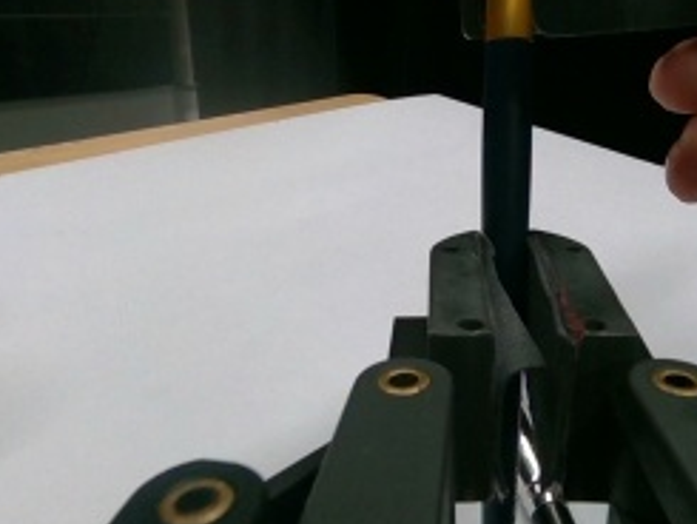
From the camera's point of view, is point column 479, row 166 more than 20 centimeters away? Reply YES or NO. YES
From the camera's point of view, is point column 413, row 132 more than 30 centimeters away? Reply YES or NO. YES
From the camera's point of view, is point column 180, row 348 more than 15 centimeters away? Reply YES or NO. YES
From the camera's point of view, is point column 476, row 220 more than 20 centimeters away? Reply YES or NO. YES
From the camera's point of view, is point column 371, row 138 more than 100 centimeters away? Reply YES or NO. NO
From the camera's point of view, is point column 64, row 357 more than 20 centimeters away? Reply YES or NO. YES
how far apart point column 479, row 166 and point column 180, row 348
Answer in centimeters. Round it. 28 centimeters
